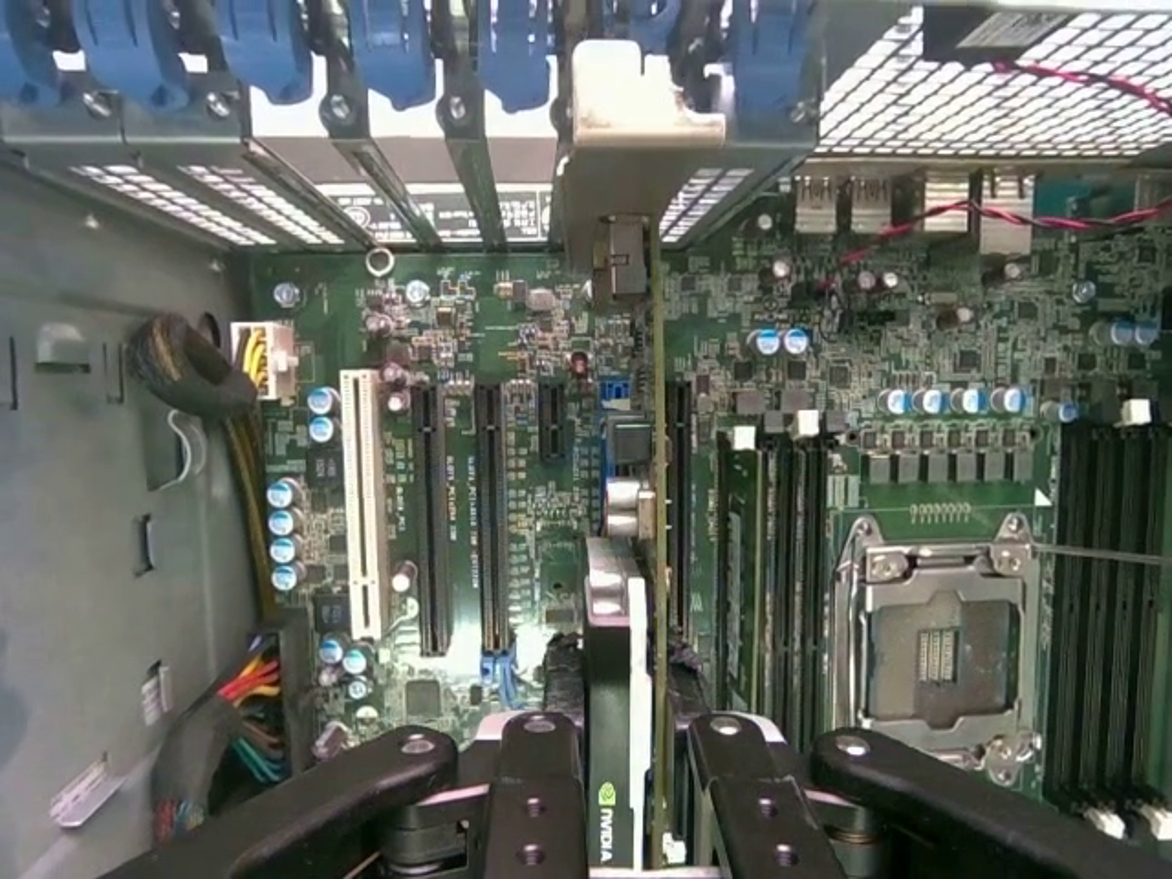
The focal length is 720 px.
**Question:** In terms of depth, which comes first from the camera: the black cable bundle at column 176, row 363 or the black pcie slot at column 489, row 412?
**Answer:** The black cable bundle

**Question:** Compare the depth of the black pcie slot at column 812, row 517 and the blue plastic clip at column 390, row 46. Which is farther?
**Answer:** The black pcie slot

